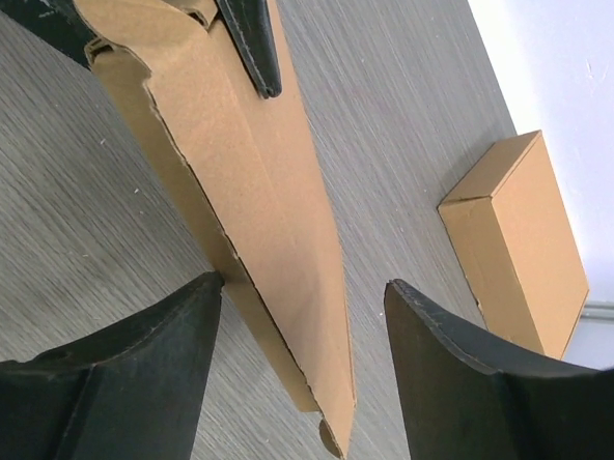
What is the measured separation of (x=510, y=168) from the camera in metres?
0.461

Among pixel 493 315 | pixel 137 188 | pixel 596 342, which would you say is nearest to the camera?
pixel 137 188

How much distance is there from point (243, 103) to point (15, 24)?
0.615 feet

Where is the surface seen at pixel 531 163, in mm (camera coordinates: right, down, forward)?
(275, -82, 494)

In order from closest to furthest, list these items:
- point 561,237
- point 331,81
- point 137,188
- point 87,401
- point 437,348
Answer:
point 87,401
point 437,348
point 137,188
point 331,81
point 561,237

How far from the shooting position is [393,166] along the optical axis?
422 millimetres

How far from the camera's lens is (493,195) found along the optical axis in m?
0.427

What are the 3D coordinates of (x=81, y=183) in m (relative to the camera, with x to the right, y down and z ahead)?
(-0.132, -0.027, 0.237)

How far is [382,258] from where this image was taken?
400mm

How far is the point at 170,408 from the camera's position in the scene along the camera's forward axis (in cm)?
9.8

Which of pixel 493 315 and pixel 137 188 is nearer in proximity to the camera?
pixel 137 188

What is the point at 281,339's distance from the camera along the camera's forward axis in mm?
142

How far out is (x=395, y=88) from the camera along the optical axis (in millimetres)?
435

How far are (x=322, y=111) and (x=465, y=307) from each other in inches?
11.63

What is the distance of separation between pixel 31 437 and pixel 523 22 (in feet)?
2.232

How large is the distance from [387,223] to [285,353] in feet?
0.924

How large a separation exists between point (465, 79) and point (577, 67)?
16.4 cm

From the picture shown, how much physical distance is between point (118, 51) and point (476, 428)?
0.106 metres

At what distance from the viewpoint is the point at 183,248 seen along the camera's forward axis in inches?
10.74

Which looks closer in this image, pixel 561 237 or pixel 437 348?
pixel 437 348

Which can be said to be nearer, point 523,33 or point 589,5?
point 589,5

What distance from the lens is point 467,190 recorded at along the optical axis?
0.464 meters

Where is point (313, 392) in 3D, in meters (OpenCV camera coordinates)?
(0.003, 0.064, 0.158)
